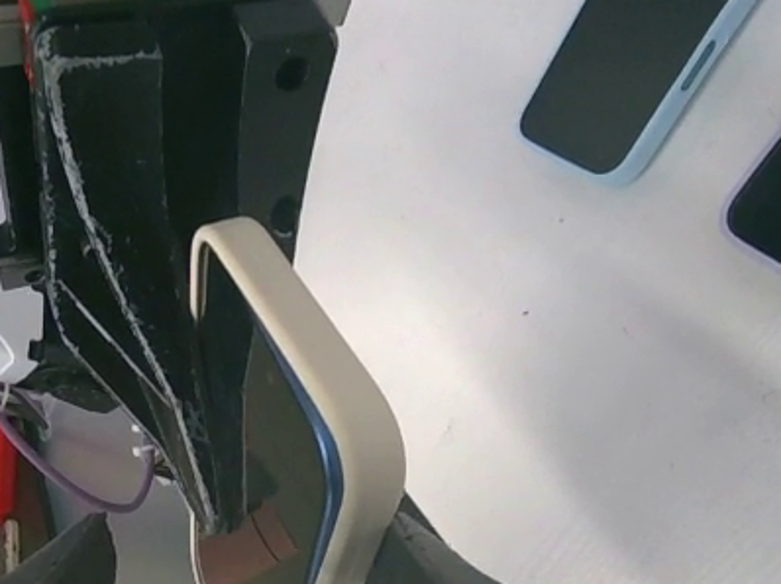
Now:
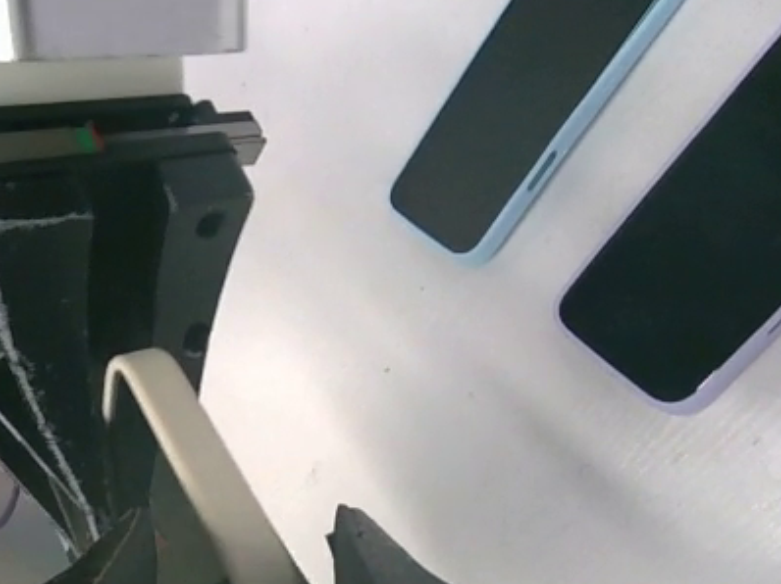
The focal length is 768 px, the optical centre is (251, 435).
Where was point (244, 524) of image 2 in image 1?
[364, 405]
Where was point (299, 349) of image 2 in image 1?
[428, 303]
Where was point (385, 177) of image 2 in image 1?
[513, 107]
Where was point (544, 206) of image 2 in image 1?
[702, 107]
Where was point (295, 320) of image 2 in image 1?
[422, 273]
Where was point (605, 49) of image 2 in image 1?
out of view
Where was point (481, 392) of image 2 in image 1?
[636, 324]
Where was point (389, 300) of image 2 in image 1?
[525, 238]
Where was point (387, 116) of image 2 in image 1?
[513, 42]
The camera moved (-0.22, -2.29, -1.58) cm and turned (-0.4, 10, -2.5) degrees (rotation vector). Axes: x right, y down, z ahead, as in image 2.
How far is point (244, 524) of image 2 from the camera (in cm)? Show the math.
Same point in image 1: (364, 405)
Lens distortion: small
Corrected for the turn = (364, 405) rotated by (0.4, -10, 2.5) degrees = (231, 402)
Disparity in y = 402 − 524 = -122 px
Pixels from centre = 402 − 435 = -33 px
Depth = (focal length × move down − pixels from centre × move ahead) / disparity = (768 × (-2.29) − (-33) × (-1.58)) / (-122) = (-1758.72 − 52.14) / (-122) = -1810.86 / (-122) = 14.8 cm
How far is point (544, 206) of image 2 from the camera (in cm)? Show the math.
Same point in image 1: (702, 107)
Lens distortion: small
Corrected for the turn = (702, 107) rotated by (0.4, -10, 2.5) degrees = (550, 143)
Disparity in y = 143 − 206 = -63 px
Pixels from centre = 143 − 435 = -292 px
Depth = (focal length × move down − pixels from centre × move ahead) / disparity = (768 × (-2.29) − (-292) × (-1.58)) / (-63) = (-1758.72 − 461.36) / (-63) = -2220.08 / (-63) = 35.2 cm
